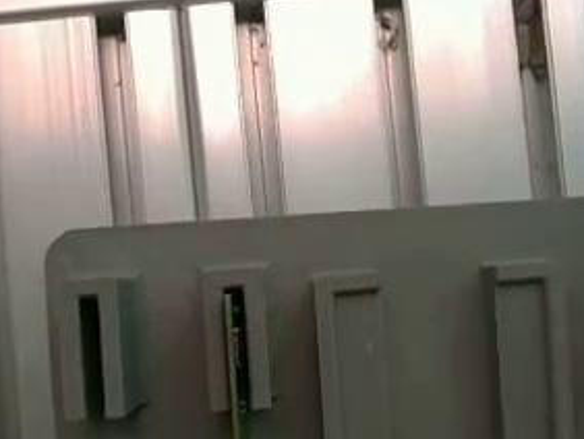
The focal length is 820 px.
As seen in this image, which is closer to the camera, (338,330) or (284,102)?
(338,330)

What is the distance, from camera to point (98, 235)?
0.22 meters

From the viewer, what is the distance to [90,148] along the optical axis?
23.4cm

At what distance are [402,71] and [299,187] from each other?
4.5cm

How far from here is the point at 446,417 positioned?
221 millimetres

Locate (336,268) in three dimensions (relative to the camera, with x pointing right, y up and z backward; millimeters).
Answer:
(12, -14, -224)

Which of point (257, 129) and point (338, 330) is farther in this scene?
point (257, 129)

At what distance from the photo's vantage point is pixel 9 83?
0.773 feet

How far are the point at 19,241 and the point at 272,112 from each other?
8.1cm

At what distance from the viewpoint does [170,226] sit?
22.5cm

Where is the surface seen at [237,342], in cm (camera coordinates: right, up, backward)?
(-1.4, -3.1, -20.2)

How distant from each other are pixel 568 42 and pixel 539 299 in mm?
77

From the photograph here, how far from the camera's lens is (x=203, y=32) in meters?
0.24

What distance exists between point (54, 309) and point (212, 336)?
1.81 inches

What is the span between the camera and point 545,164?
0.793ft

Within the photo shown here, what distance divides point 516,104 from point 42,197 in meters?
0.14

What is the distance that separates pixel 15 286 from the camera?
0.752 feet

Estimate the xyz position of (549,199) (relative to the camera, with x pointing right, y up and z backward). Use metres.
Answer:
(0.071, 0.005, -0.230)

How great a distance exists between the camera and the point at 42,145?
0.23 meters

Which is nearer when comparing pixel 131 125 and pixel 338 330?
pixel 338 330

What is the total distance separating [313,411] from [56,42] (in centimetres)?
12.7
